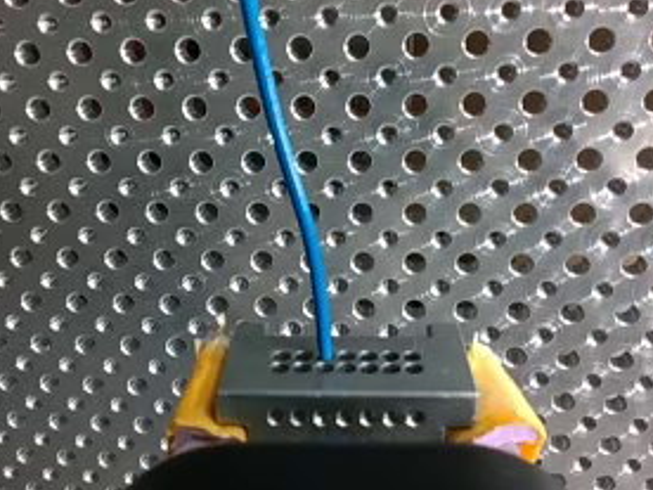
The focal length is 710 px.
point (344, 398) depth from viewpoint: 111 mm
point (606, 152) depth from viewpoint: 249 mm
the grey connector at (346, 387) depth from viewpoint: 112 mm
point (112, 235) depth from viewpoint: 286 mm
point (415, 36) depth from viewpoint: 246 mm
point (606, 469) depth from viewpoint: 297 mm
